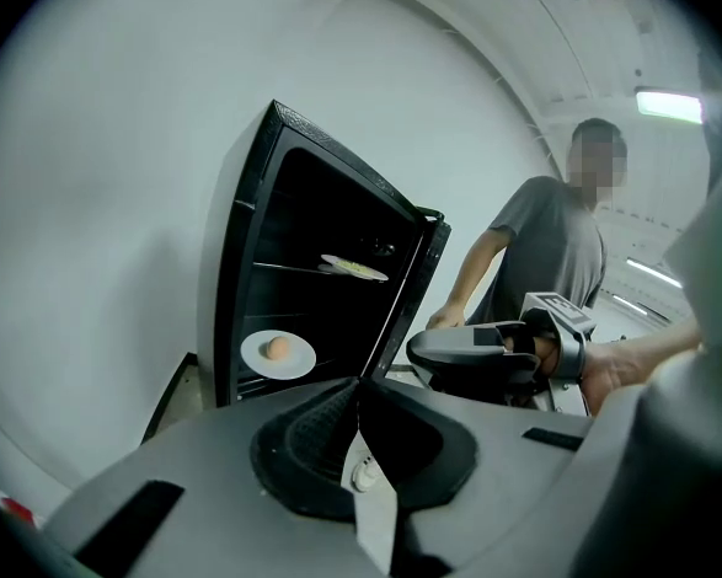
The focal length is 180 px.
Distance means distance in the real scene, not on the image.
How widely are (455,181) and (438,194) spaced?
0.188m

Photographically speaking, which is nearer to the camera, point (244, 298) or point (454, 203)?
point (244, 298)

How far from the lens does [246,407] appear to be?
6.7 cm

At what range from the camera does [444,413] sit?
2.54 inches

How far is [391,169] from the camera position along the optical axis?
937 millimetres

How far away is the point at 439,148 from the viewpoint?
3.166ft

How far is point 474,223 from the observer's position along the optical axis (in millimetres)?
1280

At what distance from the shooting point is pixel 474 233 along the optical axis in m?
1.315

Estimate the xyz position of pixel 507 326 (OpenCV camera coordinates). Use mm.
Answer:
(129, 33, 138)

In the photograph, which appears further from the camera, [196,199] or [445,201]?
[445,201]

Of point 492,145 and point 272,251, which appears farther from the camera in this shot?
point 492,145

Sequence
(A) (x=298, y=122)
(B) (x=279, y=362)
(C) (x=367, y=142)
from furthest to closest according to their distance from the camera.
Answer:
(C) (x=367, y=142) → (B) (x=279, y=362) → (A) (x=298, y=122)

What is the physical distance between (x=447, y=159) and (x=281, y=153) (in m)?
1.280

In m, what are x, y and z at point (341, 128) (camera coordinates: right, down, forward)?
(-0.098, -0.825, 0.771)

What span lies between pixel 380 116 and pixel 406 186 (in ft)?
1.409

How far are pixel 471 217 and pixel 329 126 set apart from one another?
3.801 feet

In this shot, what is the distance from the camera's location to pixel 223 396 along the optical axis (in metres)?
0.231

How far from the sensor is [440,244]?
43.4cm

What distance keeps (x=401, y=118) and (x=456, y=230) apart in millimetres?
838

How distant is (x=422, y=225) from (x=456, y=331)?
34.3cm

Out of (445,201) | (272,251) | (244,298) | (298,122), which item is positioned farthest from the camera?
(445,201)

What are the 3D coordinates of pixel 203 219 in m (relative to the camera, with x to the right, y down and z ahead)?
(-0.765, -0.338, 0.708)

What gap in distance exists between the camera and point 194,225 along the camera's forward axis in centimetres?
70.0
